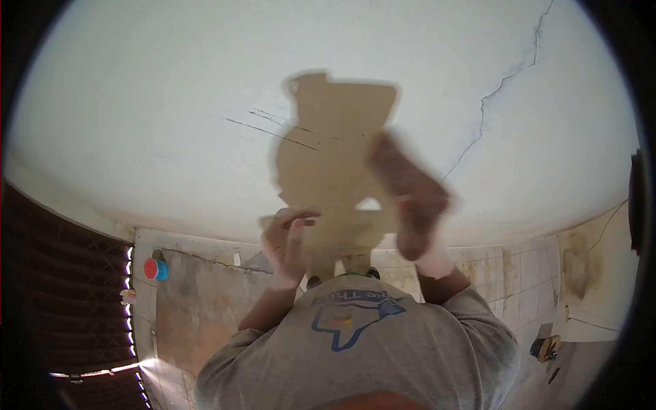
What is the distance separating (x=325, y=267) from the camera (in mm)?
1393

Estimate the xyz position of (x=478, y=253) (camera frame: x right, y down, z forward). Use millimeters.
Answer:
(1261, 425, 1356)

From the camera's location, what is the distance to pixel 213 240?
4.843 feet

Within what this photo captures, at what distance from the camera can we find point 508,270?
126.4 cm

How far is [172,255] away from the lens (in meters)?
1.40

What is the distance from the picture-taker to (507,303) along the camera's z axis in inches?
46.14

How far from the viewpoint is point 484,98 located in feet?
0.57

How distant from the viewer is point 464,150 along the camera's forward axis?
0.926 feet

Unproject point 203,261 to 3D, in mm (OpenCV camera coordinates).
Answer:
(-934, 458, 1377)

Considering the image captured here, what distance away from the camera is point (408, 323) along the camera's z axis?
0.773 feet

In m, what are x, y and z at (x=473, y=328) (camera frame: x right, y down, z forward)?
(0.194, 0.166, 0.184)

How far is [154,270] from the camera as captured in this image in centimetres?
116.7
